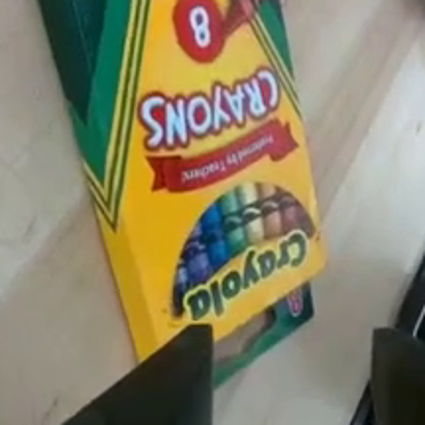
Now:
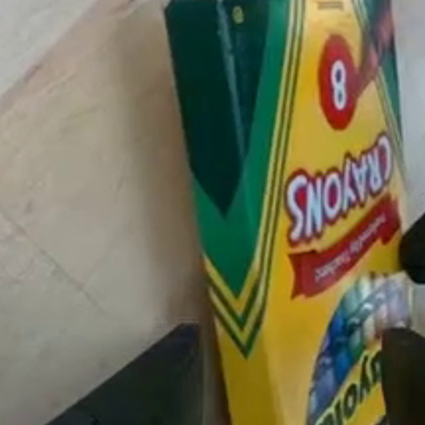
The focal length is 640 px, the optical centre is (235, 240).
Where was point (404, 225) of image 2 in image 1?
[299, 149]
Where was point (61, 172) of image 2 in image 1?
out of view
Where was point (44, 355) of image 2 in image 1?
out of view
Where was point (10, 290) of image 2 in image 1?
out of view
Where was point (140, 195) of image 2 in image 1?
[58, 103]
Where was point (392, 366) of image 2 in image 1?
on the gripper
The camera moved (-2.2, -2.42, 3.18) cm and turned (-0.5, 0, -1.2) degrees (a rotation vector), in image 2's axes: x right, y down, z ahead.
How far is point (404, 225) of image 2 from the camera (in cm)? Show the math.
Same point in image 1: (299, 149)
Lens distortion: small
With the camera's turn undone = (299, 149) rotated by (0.5, 0, 1.2) degrees = (301, 145)
Disparity in x = 301 - 404 = -103 px
Pixels from centre = 301 - 235 = 66 px
Depth = (focal length * move right - pixels from centre * move ahead) / disparity = (640 * (-2.2) - 66 * 3.18) / (-103) = (-1408 - 209.88) / (-103) = -1617.88 / (-103) = 15.7 cm
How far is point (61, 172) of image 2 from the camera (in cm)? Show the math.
Same point in image 1: out of view, so can't triangulate
Depth: about 9.4 cm
